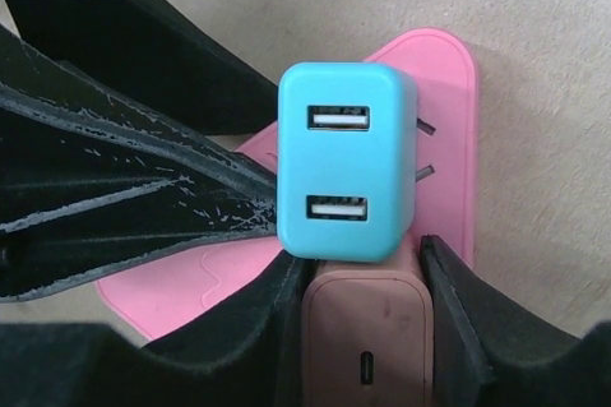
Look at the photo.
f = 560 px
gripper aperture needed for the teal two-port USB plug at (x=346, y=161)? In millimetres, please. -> I'd put it at 28 millimetres.
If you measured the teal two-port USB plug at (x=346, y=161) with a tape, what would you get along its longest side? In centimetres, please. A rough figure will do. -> Estimated 4 centimetres.
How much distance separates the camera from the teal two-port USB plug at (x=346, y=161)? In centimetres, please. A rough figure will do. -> About 11 centimetres.
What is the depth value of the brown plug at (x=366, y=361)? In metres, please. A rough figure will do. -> It's 0.11 metres away.
